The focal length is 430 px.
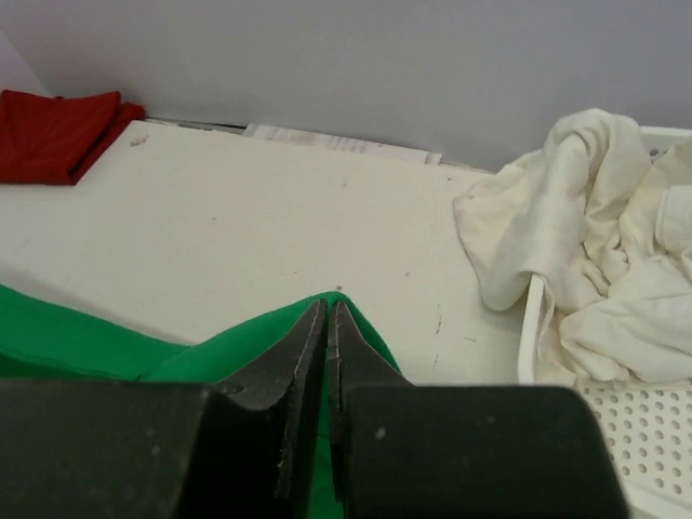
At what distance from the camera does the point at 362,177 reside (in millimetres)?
559

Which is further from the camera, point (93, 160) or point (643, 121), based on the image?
point (93, 160)

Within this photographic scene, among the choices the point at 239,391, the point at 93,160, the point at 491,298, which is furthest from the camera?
the point at 93,160

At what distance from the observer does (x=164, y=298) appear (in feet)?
1.576

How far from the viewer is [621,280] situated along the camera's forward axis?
1.168 feet

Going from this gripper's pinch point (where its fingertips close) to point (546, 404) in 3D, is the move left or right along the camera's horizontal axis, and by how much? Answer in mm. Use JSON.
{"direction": "right", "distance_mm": 22}

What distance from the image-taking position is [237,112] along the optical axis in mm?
695

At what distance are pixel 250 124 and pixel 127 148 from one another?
20.4 cm

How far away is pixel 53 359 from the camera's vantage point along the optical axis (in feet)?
0.941

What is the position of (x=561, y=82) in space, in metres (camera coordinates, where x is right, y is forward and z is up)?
(0.231, 0.449, 0.196)

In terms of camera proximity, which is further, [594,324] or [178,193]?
[178,193]

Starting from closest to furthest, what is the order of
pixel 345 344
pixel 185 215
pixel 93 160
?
pixel 345 344 → pixel 185 215 → pixel 93 160

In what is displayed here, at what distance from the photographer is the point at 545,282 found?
1.062 ft

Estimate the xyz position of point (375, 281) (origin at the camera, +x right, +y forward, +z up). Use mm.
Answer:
(31, 453, -17)

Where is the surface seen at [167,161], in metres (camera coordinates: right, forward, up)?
(-0.275, 0.647, 0.160)

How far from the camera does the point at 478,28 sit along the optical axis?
1.458ft

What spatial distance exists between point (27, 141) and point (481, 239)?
2.450 feet

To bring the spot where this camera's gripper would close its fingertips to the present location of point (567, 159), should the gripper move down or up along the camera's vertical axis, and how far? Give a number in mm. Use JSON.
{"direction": "up", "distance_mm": 117}

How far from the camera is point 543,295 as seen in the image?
32.2 cm

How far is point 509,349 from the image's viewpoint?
38.4cm

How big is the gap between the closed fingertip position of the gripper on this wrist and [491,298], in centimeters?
26.8

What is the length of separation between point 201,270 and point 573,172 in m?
0.407

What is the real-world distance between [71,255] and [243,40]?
37.0 cm

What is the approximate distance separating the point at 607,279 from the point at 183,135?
24.76 inches

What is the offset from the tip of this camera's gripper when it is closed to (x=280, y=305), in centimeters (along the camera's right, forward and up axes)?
(-6.4, 30.3, -2.6)

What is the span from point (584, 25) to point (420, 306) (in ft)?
1.030

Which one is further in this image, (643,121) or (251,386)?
(643,121)
